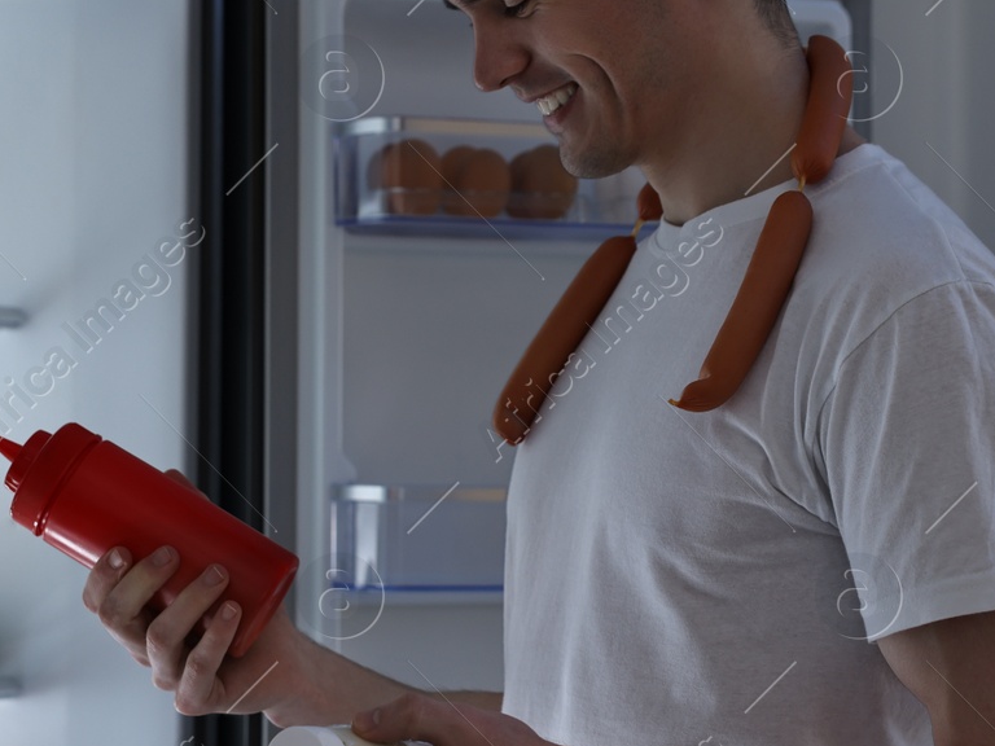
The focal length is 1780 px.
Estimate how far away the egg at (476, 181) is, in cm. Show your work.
Edges: (476, 147), (476, 217)
Physical size ≈ 8.5 cm
Apparent size = 217 − 147 = 70 px
Distance = focal length × physical size / apparent size = 1780 × 8.5 / 70 = 216.1 cm
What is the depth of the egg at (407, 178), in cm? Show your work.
Edges: (408, 138), (408, 216)
Physical size ≈ 9.2 cm
Apparent size = 216 − 138 = 78 px
Distance = focal length × physical size / apparent size = 1780 × 9.2 / 78 = 209.9 cm
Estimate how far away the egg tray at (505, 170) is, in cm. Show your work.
Edges: (333, 170), (640, 186)
Physical size ≈ 36.9 cm
Apparent size = √((640 − 333)² + (186 − 170)²) = 307 px
Distance = focal length × physical size / apparent size = 1780 × 36.9 / 307 = 213.9 cm
